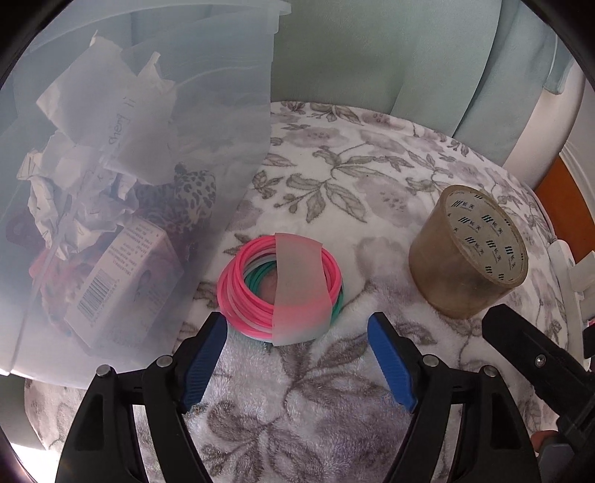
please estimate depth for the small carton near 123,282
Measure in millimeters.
78

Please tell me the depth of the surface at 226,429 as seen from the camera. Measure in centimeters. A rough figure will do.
10

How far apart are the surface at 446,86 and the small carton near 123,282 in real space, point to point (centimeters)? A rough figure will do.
38

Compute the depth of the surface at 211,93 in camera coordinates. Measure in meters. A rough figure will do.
0.09

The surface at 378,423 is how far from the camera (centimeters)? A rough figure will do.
10

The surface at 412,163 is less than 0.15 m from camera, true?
nope

